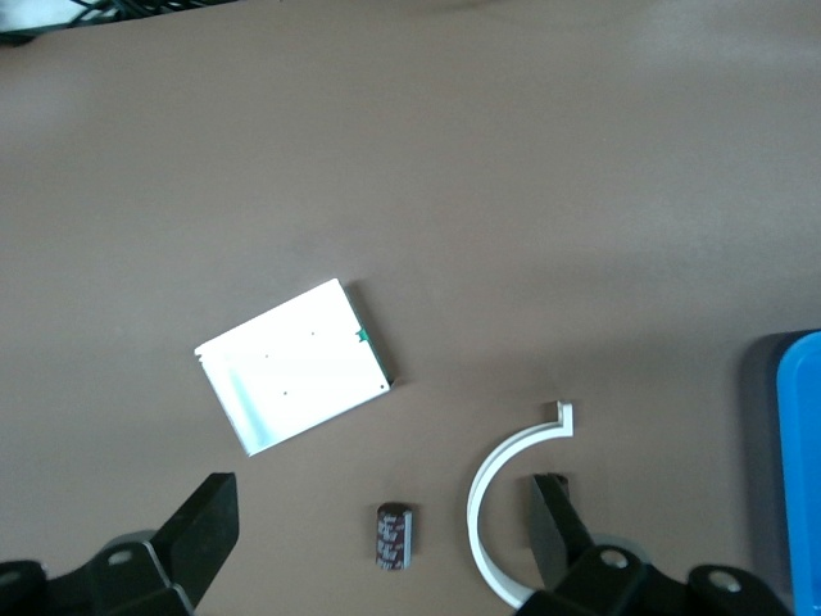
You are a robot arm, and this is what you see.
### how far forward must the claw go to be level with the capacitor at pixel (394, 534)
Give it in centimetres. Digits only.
23

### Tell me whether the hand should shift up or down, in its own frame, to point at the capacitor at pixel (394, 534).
down

